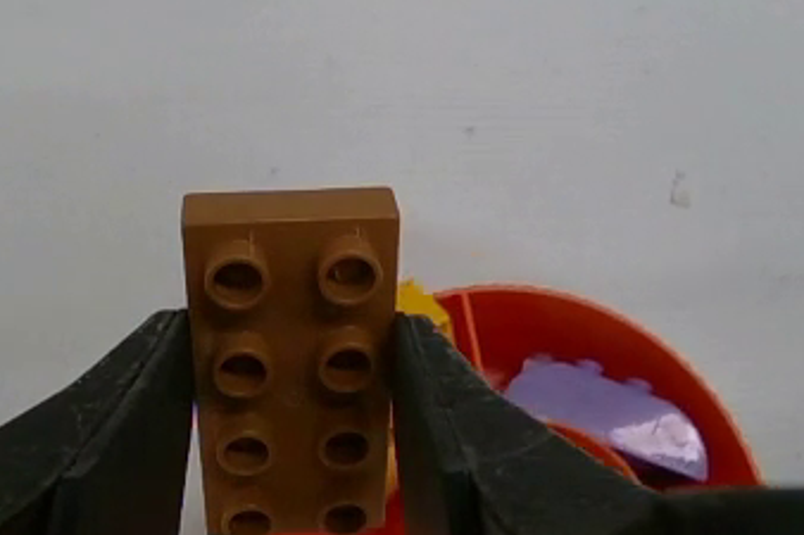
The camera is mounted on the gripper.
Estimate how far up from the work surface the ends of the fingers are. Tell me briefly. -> I'd estimate 21.5 cm.
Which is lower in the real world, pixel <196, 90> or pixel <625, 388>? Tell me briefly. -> Pixel <196, 90> is lower.
